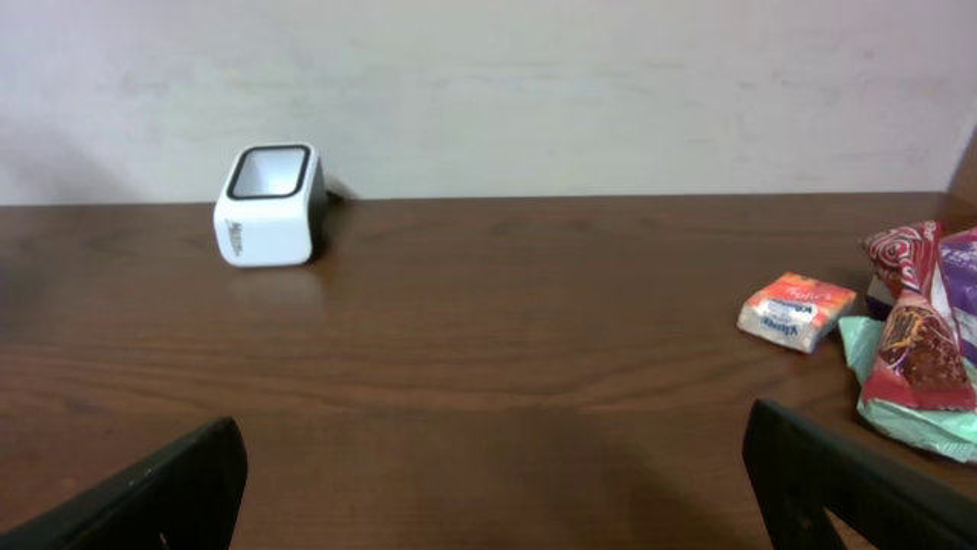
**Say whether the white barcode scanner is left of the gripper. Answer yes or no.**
yes

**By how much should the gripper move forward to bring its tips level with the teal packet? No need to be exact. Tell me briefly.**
The teal packet: 14 cm.

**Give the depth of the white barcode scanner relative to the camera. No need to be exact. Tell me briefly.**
Somewhere near 45 cm.

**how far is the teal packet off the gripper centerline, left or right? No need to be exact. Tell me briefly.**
That's 25 cm right.

